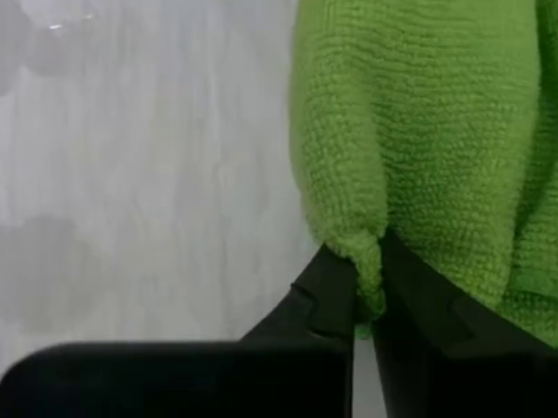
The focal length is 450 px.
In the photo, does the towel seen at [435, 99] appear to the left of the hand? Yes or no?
No.
